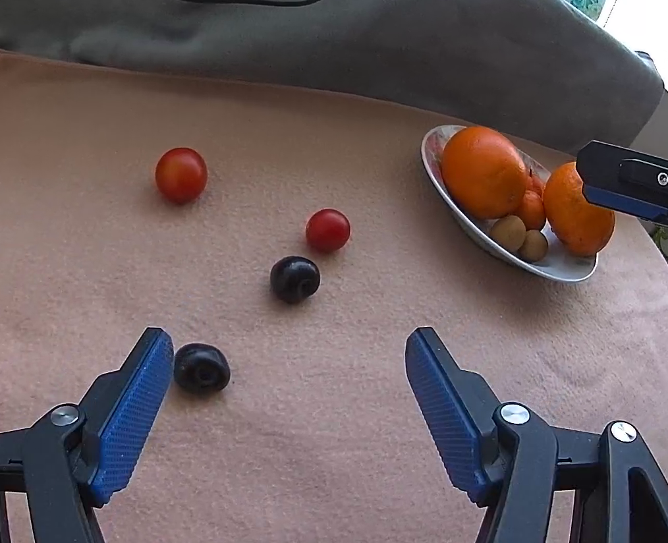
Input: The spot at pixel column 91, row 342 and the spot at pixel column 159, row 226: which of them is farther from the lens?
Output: The spot at pixel column 159, row 226.
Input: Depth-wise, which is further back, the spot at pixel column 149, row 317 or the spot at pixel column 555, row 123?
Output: The spot at pixel column 555, row 123.
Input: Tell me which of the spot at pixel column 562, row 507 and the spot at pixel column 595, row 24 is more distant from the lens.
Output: The spot at pixel column 595, row 24.
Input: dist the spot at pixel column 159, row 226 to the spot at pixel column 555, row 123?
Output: 45.9 cm.
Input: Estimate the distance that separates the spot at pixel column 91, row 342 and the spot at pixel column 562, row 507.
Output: 24.9 cm.
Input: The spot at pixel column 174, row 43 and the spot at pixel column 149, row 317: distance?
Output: 23.0 cm.
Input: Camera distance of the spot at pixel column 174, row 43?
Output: 26.8 cm.
